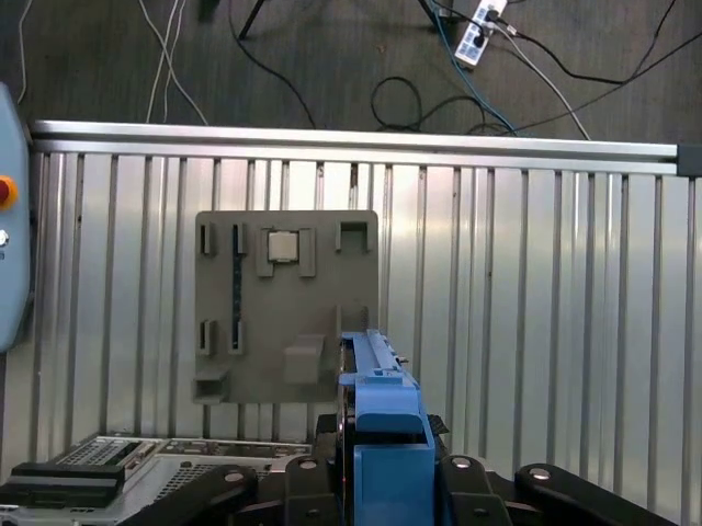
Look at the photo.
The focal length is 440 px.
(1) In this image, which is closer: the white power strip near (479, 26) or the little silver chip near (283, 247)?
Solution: The little silver chip.
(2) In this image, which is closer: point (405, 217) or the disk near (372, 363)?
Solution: The disk near (372, 363).
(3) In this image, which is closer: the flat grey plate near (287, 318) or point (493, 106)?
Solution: The flat grey plate near (287, 318).
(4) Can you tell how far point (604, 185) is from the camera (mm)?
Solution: 508 millimeters.
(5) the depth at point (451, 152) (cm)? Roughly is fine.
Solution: 51 centimeters.
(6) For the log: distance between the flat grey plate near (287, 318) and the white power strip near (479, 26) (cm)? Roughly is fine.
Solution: 126 centimeters.
